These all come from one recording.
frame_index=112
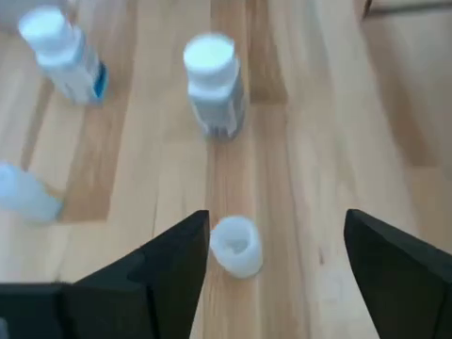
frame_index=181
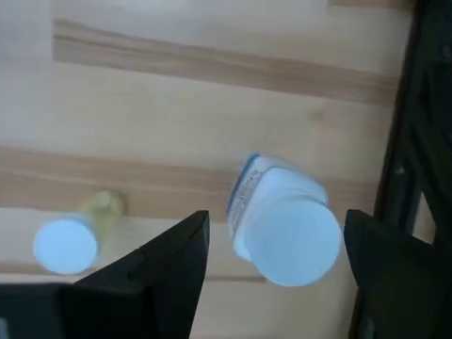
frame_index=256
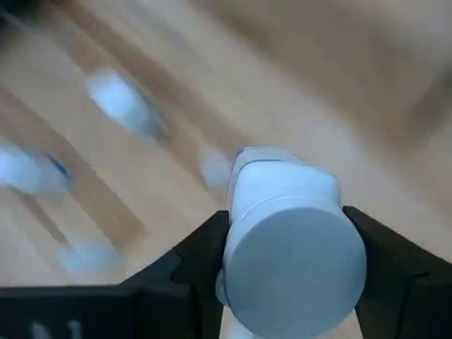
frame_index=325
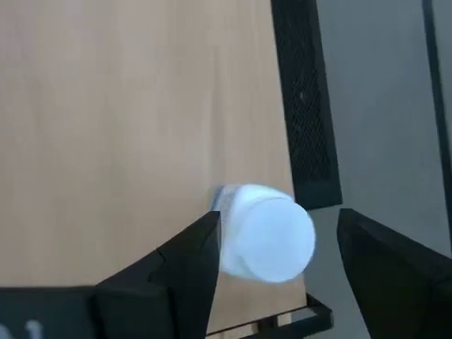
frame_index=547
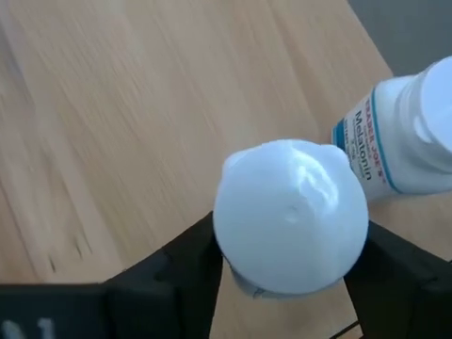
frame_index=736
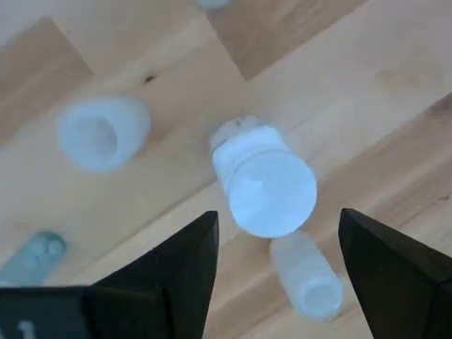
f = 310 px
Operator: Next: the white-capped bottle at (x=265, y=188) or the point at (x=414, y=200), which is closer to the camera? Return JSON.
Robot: {"estimate": "white-capped bottle at (x=265, y=188)"}
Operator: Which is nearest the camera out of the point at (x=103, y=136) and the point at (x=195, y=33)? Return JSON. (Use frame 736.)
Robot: {"estimate": "point at (x=103, y=136)"}
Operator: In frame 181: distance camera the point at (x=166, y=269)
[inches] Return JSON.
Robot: {"estimate_in": 2.7}
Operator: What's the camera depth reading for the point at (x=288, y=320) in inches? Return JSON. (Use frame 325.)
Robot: {"estimate_in": 9.2}
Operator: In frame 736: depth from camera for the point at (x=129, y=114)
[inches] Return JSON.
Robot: {"estimate_in": 6.1}
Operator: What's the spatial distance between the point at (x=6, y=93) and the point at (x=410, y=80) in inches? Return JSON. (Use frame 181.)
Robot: {"estimate_in": 10.1}
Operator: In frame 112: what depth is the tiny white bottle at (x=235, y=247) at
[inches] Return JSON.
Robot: {"estimate_in": 7.7}
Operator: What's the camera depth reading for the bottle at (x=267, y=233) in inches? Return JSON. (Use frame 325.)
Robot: {"estimate_in": 5.7}
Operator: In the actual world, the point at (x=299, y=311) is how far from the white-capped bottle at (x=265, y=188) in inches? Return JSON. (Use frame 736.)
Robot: {"estimate_in": 3.8}
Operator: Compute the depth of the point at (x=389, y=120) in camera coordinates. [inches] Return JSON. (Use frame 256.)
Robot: {"estimate_in": 13.7}
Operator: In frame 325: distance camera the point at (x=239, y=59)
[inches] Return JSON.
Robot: {"estimate_in": 9.4}
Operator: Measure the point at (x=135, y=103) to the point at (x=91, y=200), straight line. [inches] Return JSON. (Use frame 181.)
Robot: {"estimate_in": 2.8}
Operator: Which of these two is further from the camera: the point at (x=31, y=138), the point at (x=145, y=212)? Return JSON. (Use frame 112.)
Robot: {"estimate": "point at (x=31, y=138)"}
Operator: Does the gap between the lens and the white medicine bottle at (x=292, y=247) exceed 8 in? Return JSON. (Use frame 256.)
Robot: {"estimate": false}
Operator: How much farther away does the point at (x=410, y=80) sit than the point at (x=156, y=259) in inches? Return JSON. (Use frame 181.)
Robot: {"estimate_in": 4.8}
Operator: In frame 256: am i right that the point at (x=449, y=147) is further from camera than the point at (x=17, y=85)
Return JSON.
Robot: {"estimate": false}
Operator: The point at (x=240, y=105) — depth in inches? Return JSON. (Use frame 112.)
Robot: {"estimate_in": 11.1}
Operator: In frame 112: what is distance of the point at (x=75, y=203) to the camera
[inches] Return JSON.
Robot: {"estimate_in": 11.6}
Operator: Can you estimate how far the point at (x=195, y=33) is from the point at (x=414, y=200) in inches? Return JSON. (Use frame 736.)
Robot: {"estimate_in": 8.2}
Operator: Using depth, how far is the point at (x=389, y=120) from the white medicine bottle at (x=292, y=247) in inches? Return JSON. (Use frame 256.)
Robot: {"estimate_in": 12.7}
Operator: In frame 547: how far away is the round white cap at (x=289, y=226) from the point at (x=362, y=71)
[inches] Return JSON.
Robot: {"estimate_in": 6.4}
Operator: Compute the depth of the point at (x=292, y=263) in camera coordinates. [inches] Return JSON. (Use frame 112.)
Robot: {"estimate_in": 9.4}
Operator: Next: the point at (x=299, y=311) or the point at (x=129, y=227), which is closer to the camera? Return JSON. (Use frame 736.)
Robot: {"estimate": "point at (x=299, y=311)"}
